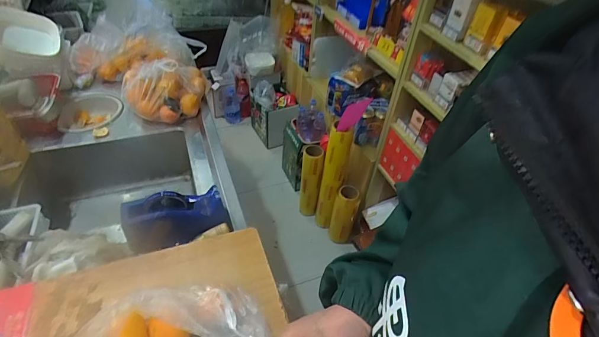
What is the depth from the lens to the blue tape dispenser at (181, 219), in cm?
71.1
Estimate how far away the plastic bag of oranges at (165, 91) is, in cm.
104.9
